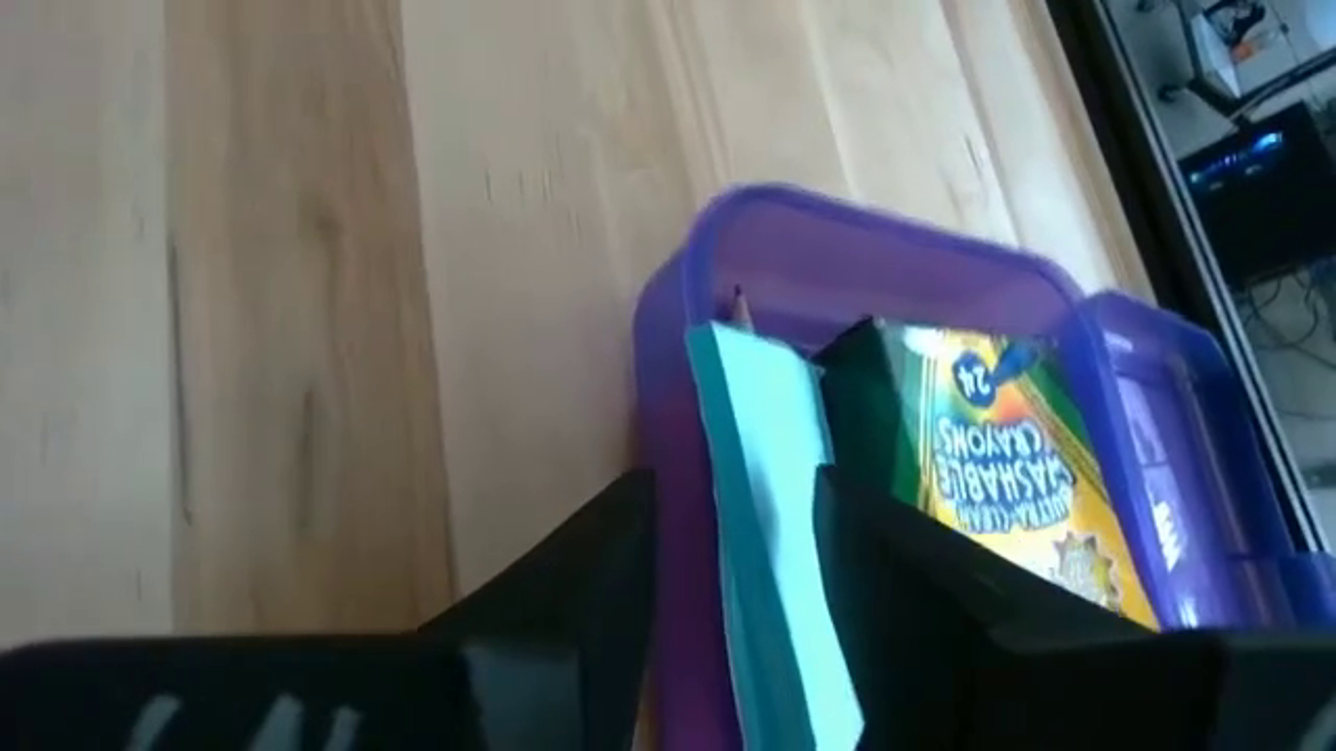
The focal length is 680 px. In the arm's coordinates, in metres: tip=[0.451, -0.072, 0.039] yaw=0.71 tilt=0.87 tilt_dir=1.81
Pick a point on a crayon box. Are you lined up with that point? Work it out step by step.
Crayon box: at (1021, 491)
Spot straight below the gripper: (734, 494)
Gap right in the image ≈ 0.088 m
Gap up in the image ≈ 0.012 m
Image right, in the arm's axes = (cos(yaw), sin(yaw)) = (cos(0.71), sin(0.71)) = (0.758, 0.652)
Image up, in the arm's axes = (-sin(yaw), cos(yaw)) = (-0.652, 0.758)
Move = gap right · image right + gap up · image up = 0.088 · (0.758, 0.652) + 0.012 · (-0.652, 0.758) = (0.059, 0.066) m
Goal = tip + move = (0.451, -0.072) + (0.059, 0.066) = (0.510, -0.006) m
Length of the move = √(0.059² + 0.066²) = 0.089 m
Lined up (within 0.02 m)? 0.089 ≥ 0.02, so no
